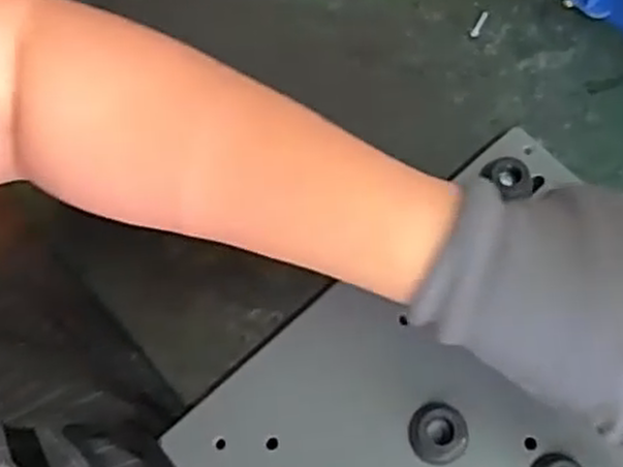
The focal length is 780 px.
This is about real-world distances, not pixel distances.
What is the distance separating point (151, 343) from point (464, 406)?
15.1cm

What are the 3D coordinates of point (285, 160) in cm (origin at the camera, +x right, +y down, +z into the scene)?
(-0.9, -2.7, 28.5)

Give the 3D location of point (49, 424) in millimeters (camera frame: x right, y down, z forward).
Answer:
(-138, 99, 435)

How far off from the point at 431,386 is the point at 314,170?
12.6 cm

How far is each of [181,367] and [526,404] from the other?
0.523 feet

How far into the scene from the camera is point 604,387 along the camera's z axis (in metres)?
0.267

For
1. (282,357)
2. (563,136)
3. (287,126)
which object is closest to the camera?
(287,126)

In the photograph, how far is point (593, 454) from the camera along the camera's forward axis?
1.114 ft

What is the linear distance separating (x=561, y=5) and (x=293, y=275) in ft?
0.727

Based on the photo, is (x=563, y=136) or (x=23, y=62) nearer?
(x=23, y=62)

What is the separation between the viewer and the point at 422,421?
1.121 feet

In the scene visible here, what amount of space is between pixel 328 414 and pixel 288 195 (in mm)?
119

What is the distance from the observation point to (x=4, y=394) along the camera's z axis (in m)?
0.445

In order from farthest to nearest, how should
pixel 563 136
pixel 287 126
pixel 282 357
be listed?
pixel 563 136
pixel 282 357
pixel 287 126

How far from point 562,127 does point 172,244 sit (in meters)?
0.214

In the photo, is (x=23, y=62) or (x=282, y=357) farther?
(x=282, y=357)

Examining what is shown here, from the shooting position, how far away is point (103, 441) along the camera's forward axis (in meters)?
0.450

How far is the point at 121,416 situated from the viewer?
18.62 inches

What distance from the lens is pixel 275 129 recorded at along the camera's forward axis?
0.293 m

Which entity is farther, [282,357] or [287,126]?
[282,357]

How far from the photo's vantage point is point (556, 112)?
41.5 cm

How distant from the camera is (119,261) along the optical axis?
41.0 centimetres

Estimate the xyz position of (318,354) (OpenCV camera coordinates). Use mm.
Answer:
(4, 54, 364)
